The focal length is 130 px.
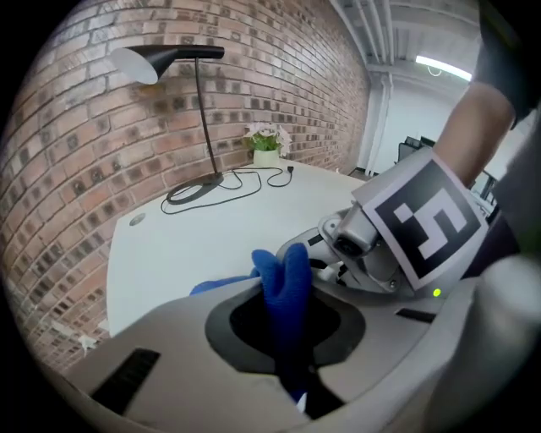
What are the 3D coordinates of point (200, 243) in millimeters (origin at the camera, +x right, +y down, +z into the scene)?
(-152, 61, 213)

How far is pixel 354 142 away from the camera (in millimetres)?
2103

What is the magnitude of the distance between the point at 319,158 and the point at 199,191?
44.47 inches

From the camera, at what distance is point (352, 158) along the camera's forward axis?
2340mm

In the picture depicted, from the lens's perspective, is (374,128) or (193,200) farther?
(374,128)

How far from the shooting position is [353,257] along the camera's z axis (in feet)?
0.260

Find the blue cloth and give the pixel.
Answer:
(283, 271)

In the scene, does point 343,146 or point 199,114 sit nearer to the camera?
point 199,114

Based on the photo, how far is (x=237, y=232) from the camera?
0.241m

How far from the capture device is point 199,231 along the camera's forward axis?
0.237 metres

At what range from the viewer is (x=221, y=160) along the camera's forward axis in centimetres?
48.8

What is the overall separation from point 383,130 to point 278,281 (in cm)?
362.3

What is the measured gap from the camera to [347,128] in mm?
1510

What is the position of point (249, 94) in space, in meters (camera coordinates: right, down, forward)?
(-0.139, -0.512, 0.433)

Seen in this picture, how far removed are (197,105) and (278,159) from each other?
0.397 meters

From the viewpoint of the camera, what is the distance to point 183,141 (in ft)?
1.133

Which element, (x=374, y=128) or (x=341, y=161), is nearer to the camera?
(x=341, y=161)

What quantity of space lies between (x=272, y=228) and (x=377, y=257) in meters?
0.198
